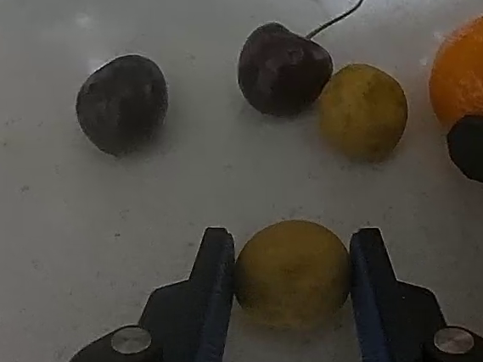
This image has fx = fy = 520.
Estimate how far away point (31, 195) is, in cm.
14.3
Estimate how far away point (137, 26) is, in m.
0.194
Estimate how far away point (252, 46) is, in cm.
15.9
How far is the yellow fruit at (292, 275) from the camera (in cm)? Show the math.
Physical span ≈ 2.5 cm
Edges: (292, 220), (292, 328)
Span in pixels = 328 − 220 = 108 px
Depth = focal length × physical span ÷ span in pixels = 520 × 2.5 ÷ 108 = 12.0 cm
